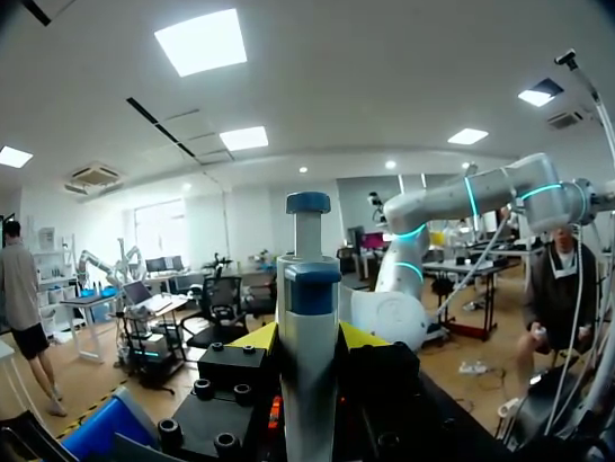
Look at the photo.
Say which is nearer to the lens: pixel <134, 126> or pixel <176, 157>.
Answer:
Pixel <134, 126> is nearer the lens.
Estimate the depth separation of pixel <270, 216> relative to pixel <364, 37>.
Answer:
Pixel <270, 216> sits 3.83 m further back.
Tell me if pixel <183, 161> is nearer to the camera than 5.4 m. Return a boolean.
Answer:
true
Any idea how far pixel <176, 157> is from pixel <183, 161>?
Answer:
It comes to 0.25 m.
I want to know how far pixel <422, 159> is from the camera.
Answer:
The depth is 4.43 m.
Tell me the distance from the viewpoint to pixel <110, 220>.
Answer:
Pixel <110, 220> sits about 4.28 m away.
